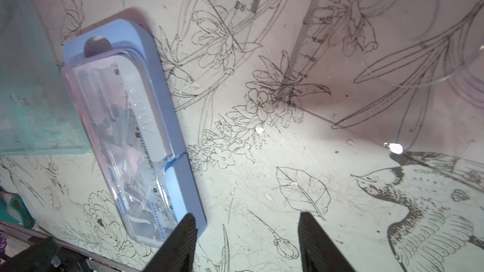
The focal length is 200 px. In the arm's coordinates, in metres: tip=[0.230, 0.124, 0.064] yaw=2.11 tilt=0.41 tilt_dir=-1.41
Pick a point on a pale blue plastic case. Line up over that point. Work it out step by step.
Pale blue plastic case: pixel (116, 81)
Going straight down, the gripper lands at: (277, 161)
Error right in the image ≈ -0.129 m
Error up in the image ≈ 0.049 m
Image right, in the arm's axes = (cos(yaw), sin(yaw)) = (cos(2.11), sin(2.11)) = (-0.513, 0.858)
Image up, in the arm's axes = (-sin(yaw), cos(yaw)) = (-0.858, -0.513)
Move = error right · image right + error up · image up = -0.129 · (-0.513, 0.858) + 0.049 · (-0.858, -0.513) = (0.024, -0.136) m
New position = tip + move = (0.230, 0.124) + (0.024, -0.136) = (0.254, -0.012) m
Distance to move = √(0.024² + (-0.136)²) = 0.138 m
Lined up before moving (within 0.02 m)? 0.138 ≥ 0.02, so no
